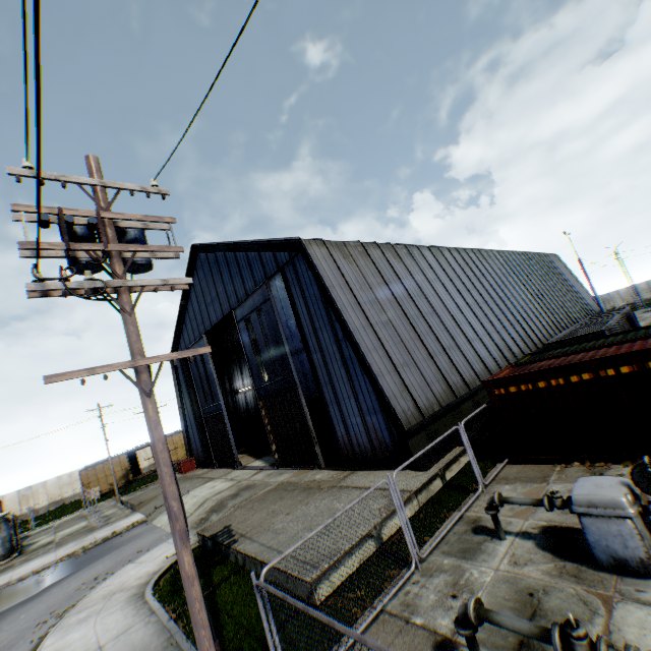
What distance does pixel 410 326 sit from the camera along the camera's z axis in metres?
16.5

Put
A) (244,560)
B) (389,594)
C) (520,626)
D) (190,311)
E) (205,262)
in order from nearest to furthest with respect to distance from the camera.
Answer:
(520,626) → (389,594) → (244,560) → (205,262) → (190,311)

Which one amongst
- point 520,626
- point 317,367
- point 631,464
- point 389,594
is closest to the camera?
point 520,626

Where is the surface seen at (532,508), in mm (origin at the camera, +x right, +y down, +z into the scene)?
(5415, 4777, 8516)

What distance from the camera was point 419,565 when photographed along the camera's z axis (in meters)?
7.57

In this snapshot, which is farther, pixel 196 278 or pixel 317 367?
pixel 196 278

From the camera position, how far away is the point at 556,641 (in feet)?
12.2

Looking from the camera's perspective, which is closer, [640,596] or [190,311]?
[640,596]

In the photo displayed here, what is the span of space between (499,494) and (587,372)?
15.7 ft

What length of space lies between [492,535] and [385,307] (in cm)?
1027

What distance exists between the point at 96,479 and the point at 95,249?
4414 centimetres

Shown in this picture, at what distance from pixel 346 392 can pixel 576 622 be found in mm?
11444

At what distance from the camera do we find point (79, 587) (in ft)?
44.5

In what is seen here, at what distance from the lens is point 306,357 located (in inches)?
660

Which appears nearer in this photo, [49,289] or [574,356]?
[49,289]

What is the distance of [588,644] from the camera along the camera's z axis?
357 cm

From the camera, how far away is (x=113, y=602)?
427 inches

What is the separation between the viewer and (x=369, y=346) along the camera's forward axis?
45.9ft

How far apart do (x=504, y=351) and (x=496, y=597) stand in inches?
678

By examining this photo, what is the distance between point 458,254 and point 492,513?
21.6 meters

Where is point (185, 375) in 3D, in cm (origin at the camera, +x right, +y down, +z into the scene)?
(-1294, 466, 3012)

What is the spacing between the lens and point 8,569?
19.2m

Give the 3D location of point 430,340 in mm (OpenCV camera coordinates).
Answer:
(5458, 765, 16875)
